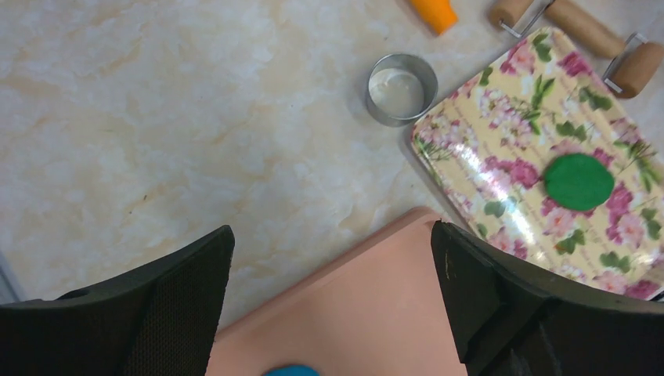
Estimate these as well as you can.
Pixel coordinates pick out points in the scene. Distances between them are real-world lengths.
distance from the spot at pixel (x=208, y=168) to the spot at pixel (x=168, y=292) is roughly 28.4 cm
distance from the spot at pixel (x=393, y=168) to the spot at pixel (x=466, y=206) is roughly 8.8 cm
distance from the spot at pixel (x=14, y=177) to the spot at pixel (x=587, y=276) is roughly 61.1 cm
